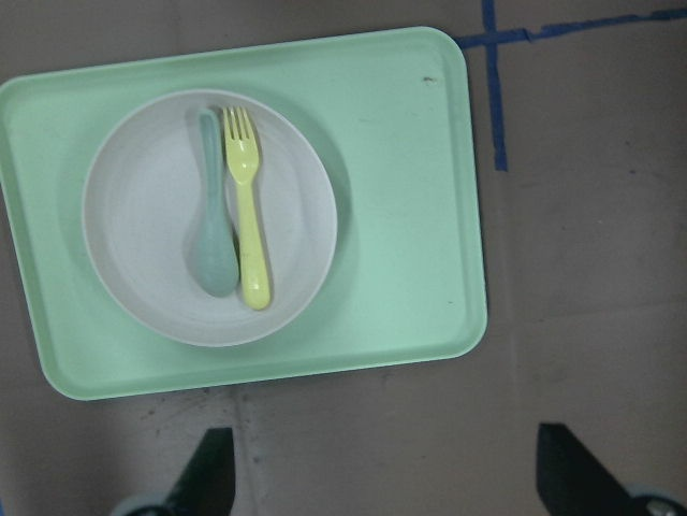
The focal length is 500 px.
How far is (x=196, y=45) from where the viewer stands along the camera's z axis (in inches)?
15.44

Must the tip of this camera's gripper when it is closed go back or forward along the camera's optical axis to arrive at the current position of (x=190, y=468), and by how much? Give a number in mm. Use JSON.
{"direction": "back", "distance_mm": 38}

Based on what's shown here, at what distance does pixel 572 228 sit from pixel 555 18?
0.554 feet

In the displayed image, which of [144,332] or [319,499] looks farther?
[319,499]

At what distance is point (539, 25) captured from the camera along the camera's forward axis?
396 millimetres

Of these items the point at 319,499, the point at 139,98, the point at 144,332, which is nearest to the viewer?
the point at 139,98

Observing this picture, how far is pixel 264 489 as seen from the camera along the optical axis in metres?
0.45

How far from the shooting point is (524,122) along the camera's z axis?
407 mm

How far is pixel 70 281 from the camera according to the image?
1.368 ft

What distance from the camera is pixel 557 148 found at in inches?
16.14

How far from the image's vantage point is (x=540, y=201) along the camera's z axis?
416mm

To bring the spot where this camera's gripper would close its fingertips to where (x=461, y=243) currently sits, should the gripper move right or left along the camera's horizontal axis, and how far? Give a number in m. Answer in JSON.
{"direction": "right", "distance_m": 0.085}

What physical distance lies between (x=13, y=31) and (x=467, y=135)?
36.7cm

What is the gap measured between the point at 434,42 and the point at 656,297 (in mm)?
288

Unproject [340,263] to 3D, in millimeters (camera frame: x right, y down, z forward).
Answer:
(-4, 4, 420)

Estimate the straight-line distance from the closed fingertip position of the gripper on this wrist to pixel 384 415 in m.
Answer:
0.29

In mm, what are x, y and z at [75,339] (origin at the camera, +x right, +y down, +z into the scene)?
(-230, 68, 424)

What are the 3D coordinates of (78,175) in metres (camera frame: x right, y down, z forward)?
(-0.217, -0.068, 0.405)

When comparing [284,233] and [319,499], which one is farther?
[319,499]

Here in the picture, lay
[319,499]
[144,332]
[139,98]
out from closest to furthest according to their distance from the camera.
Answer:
[139,98]
[144,332]
[319,499]

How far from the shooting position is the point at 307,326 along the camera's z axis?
0.43 metres

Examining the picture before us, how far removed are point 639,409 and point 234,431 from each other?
14.34 inches

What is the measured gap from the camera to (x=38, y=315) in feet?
1.37

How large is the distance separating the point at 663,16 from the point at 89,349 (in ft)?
1.80

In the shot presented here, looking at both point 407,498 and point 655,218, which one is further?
point 407,498

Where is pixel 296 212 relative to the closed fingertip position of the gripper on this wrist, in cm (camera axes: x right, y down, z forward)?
(-5.2, -9.7, 25.1)

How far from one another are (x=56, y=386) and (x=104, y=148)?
208 mm
